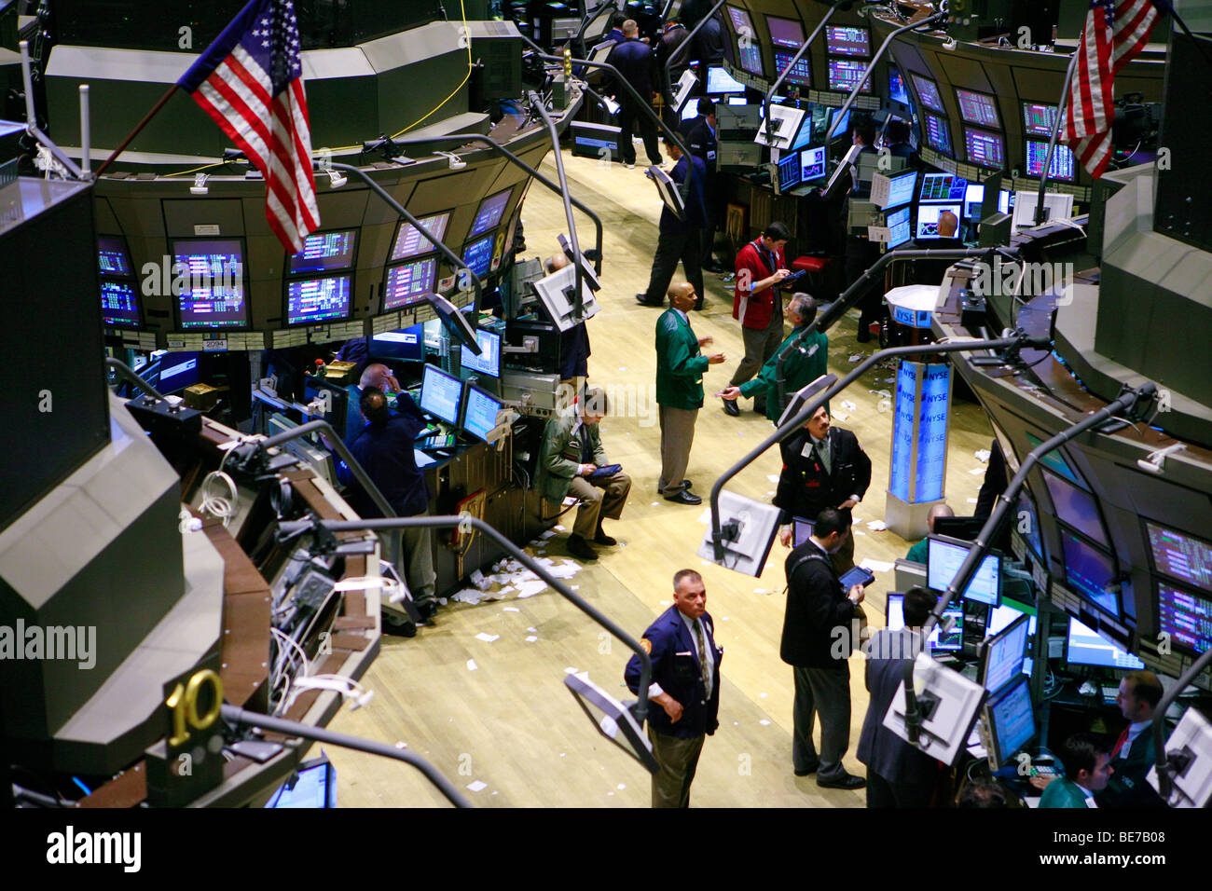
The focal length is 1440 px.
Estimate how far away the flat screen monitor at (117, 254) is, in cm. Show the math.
Edges: (115, 236), (115, 276)
Physical size ~ 30.2 cm
Size in the image = 276 - 236 = 40 px
Distance = focal length * physical size / size in the image = 1440 * 30.2 / 40 = 1087.2 cm
